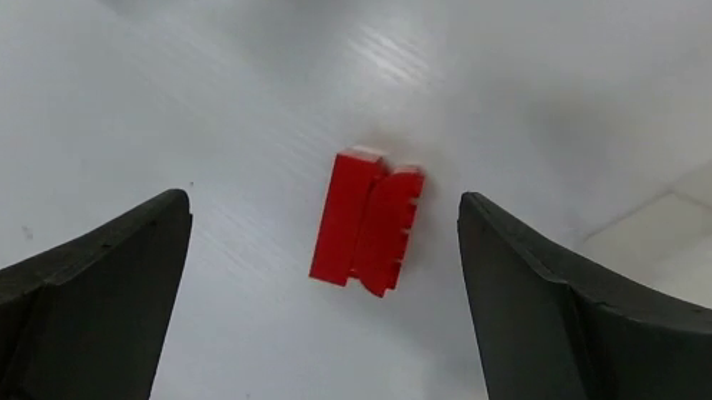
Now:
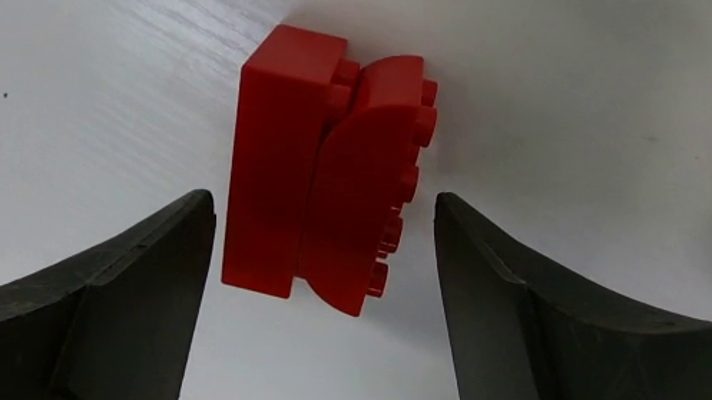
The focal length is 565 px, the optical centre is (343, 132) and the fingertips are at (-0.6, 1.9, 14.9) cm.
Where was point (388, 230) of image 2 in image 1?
[400, 245]
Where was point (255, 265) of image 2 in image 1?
[329, 266]
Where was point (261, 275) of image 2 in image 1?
[331, 272]
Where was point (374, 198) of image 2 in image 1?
[394, 225]
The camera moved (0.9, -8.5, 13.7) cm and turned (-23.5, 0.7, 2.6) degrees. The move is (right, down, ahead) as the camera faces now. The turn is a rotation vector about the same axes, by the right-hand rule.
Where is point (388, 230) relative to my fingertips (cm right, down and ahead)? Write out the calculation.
Same point in image 1: (400, 245)
Lens distortion: small
Corrected for the turn = (400, 245) rotated by (23.5, -0.7, -2.6) degrees = (393, 7)
Disparity in y = 7 - 230 = -223 px
Pixels from centre = 7 - 132 = -125 px
Depth = (focal length · move down - pixels from centre · move ahead) / disparity = (565 · (-8.5) - (-125) · 13.7) / (-223) = (-4802.5 - (-1712.5)) / (-223) = -3090 / (-223) = 13.9 cm
Right of the camera = (x - centre x) · depth / focal length = (388 - 343) · 13.9 / 565 = 1.1 cm
Down from the camera = (y - centre y) · depth / focal length = (230 - 132) · 13.9 / 565 = 2.4 cm
Offset = (right, down, depth) - fingertips = (1.1, 2.4, 13.9) - (-0.6, 1.9, 14.9) = (1.7, 0.5, -1.0) cm
Would closing now pinch that exact spot? yes
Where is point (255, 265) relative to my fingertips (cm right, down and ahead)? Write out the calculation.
Same point in image 1: (329, 266)
Lens distortion: small
Corrected for the turn = (329, 266) rotated by (23.5, -0.7, -2.6) degrees = (323, 32)
Disparity in y = 32 - 265 = -233 px
Pixels from centre = 32 - 132 = -100 px
Depth = (focal length · move down - pixels from centre · move ahead) / disparity = (565 · (-8.5) - (-100) · 13.7) / (-233) = (-4802.5 - (-1370)) / (-233) = -3432.5 / (-233) = 14.7 cm
Right of the camera = (x - centre x) · depth / focal length = (255 - 343) · 14.7 / 565 = -2.3 cm
Down from the camera = (y - centre y) · depth / focal length = (265 - 132) · 14.7 / 565 = 3.5 cm
Offset = (right, down, depth) - fingertips = (-2.3, 3.5, 14.7) - (-0.6, 1.9, 14.9) = (-1.7, 1.6, -0.2) cm
Would closing now pinch that exact spot? yes
